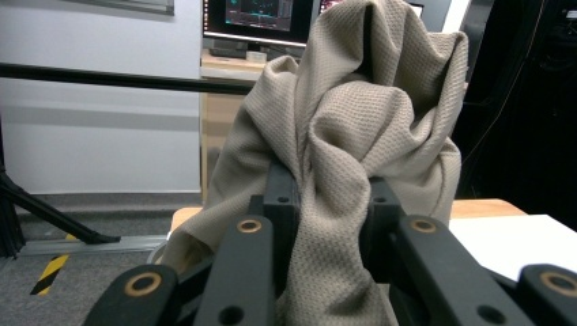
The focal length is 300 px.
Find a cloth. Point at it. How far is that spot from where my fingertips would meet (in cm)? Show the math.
Where the fingertips would meet: pixel (313, 182), depth ≈ 11.4 cm
Cloth: pixel (354, 148), depth ≈ 8.9 cm
Ahead = object depth - fingertip depth = 8.9 - 11.4 = -2.5 cm
Right of the fingertips ≈ 1.0 cm
Down from the fingertips ≈ -1.2 cm
Distance = sqrt(ahead^2 + right^2 + down^2) = sqrt((-2.5)^2 + 1.0^2 + (-1.2)^2) = 2.9 cm
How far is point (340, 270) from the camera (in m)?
0.08
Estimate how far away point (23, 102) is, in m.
1.20
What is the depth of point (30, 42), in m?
1.11
